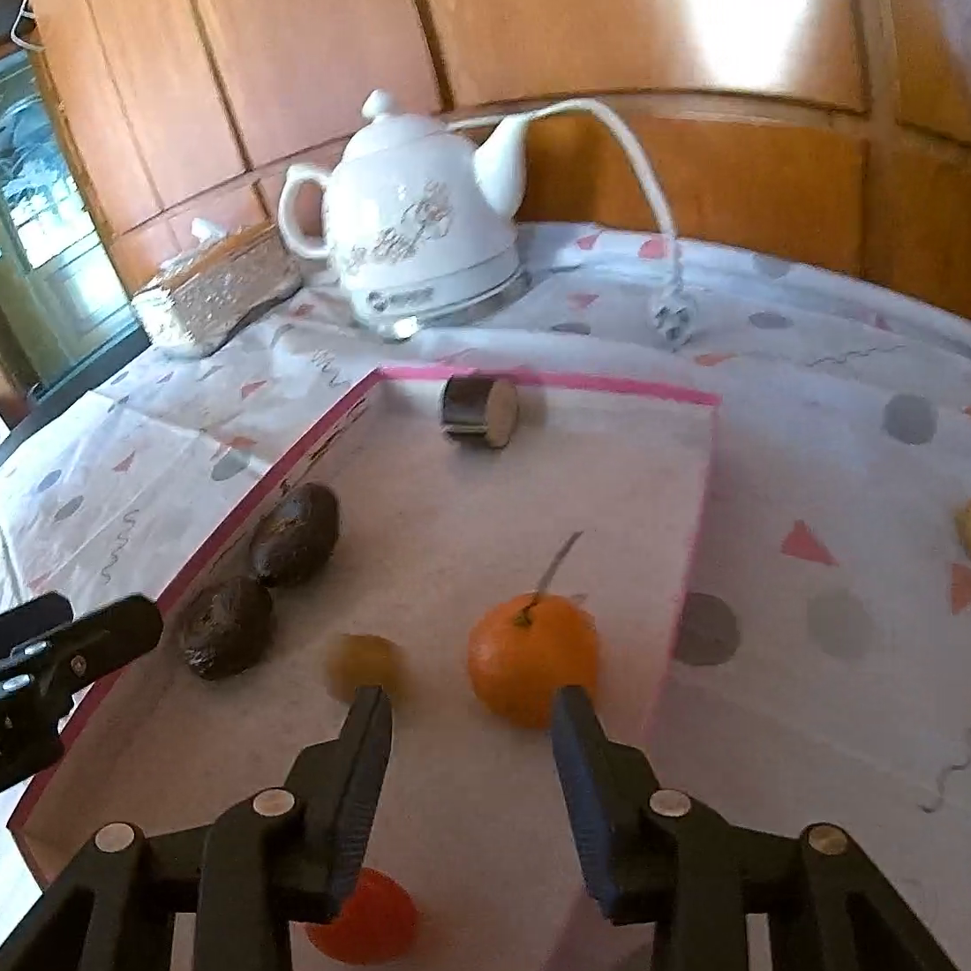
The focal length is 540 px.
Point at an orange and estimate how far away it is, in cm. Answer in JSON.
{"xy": [538, 653], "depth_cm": 14.6}
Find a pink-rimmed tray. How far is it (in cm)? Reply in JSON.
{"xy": [449, 530], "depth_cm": 23.1}
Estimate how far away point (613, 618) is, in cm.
18.4
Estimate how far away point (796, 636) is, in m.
0.167
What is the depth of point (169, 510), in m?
0.307
